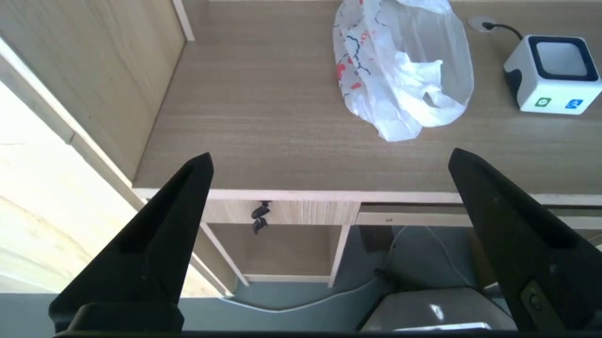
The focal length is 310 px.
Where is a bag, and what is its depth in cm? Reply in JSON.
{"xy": [427, 87], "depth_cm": 36.2}
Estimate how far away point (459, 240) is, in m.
1.077
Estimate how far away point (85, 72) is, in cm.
31.6
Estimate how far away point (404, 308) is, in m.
0.964
